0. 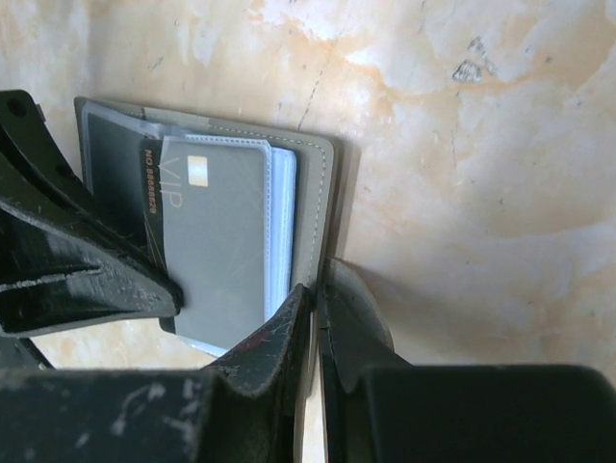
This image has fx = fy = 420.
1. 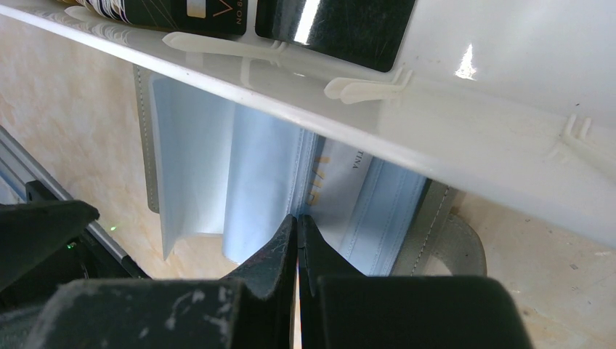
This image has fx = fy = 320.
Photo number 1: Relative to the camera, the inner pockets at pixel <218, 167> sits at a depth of 6.4 inches.
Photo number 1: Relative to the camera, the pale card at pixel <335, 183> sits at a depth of 5.3 inches.
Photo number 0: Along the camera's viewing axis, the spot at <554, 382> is 1.3 inches out.
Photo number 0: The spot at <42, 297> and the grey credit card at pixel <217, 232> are 3.7 inches apart.
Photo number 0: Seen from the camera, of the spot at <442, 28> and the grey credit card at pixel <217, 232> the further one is the grey credit card at pixel <217, 232>.
